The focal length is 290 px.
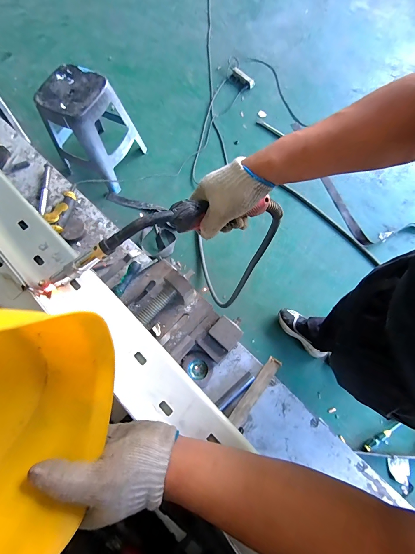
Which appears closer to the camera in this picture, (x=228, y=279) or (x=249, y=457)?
(x=249, y=457)

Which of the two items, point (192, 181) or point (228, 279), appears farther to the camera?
point (192, 181)

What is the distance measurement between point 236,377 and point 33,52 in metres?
2.516

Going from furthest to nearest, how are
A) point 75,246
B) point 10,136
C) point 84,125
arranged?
point 84,125 → point 10,136 → point 75,246

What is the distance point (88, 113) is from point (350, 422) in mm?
1767

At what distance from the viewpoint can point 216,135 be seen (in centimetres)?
172.9

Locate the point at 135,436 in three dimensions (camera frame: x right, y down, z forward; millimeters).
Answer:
(-74, 164, 295)

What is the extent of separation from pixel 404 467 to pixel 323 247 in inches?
39.50

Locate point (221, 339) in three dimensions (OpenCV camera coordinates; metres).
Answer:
(0.039, 0.179, 0.815)

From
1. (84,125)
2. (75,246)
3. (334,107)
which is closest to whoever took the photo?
(75,246)

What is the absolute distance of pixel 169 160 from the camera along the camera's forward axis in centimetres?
167.9

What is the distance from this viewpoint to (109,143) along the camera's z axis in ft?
5.892

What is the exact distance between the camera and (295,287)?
1455 millimetres

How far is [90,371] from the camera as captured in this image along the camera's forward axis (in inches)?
11.33

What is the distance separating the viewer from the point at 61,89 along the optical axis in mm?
1277

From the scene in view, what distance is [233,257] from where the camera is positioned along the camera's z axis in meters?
1.466

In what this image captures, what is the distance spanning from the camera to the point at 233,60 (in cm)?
187.2

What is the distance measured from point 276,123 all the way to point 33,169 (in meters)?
1.393

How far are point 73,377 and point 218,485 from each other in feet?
0.591

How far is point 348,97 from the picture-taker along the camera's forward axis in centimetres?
186.6

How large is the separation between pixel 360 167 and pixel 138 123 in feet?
5.489

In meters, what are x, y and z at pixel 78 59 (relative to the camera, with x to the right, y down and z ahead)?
(-0.955, -1.614, 2.088)

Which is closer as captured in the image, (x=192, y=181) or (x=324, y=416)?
(x=324, y=416)
